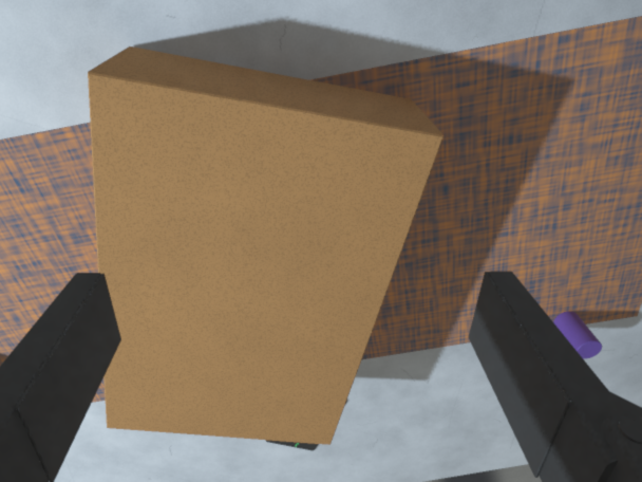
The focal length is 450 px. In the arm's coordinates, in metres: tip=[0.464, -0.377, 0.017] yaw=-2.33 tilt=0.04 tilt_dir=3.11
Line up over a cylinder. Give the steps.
Cylinder: pixel (578, 334)
Going straight down, the gripper lands at: (289, 153)
Gap right in the image ~ 0.228 m
Gap up in the image ~ -0.171 m
Image right, in the arm's axes = (cos(yaw), sin(yaw)) = (cos(-2.33), sin(-2.33)) = (-0.688, -0.725)
Image up, in the arm's axes = (-sin(yaw), cos(yaw)) = (0.725, -0.688)
Move = gap right * image right + gap up * image up = 0.228 * (-0.688, -0.725) + (-0.171) * (0.725, -0.688) = (-0.281, -0.048) m
Goal = tip + move = (0.464, -0.377) + (-0.281, -0.048) = (0.183, -0.425) m
Length of the move = sqrt((-0.281)**2 + (-0.048)**2) = 0.285 m
Lined up before moving (within 0.02 m)? 0.285 >= 0.02, so no
